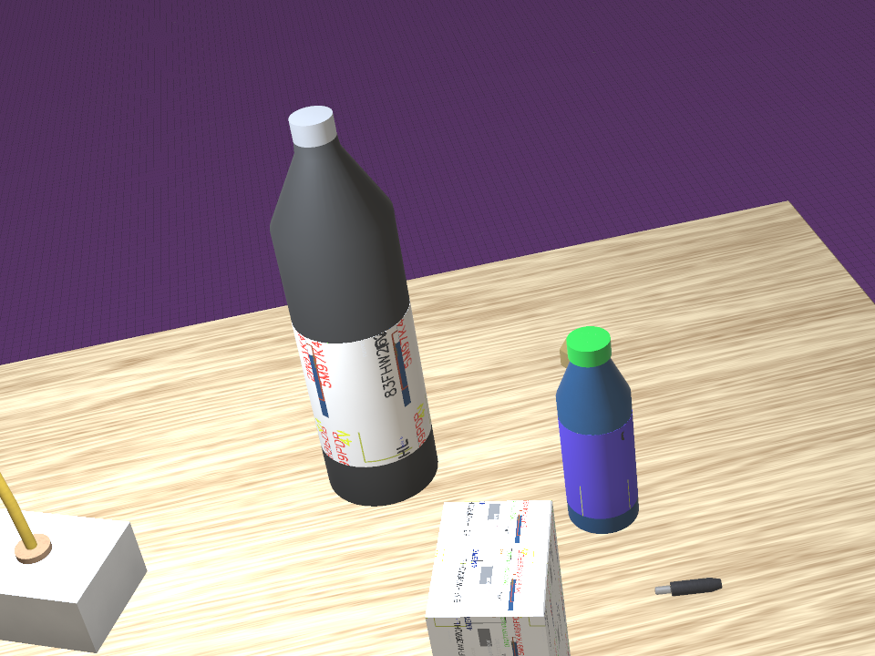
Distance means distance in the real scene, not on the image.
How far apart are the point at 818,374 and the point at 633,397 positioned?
0.150m

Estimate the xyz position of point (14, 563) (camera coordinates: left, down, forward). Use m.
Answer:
(0.301, 0.168, 0.962)

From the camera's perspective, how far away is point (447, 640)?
738 millimetres

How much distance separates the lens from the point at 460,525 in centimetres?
78.4

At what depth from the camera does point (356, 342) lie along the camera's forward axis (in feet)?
3.130

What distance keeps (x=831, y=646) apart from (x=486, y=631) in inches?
10.65

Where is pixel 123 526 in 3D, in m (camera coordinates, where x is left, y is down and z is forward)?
(0.228, 0.144, 0.980)

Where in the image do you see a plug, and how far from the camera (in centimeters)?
[690, 587], 91.8 centimeters

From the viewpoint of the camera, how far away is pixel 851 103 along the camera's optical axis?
3470 mm

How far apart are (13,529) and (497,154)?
2622 mm

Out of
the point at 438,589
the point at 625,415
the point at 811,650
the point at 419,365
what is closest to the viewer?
the point at 438,589

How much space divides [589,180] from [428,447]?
2354mm

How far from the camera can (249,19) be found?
14.918 feet

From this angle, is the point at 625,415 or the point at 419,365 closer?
the point at 625,415

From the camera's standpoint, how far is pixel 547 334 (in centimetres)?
119.8

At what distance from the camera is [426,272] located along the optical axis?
10.085 feet

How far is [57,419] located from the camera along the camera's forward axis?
1193 millimetres

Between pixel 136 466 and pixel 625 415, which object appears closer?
pixel 625 415
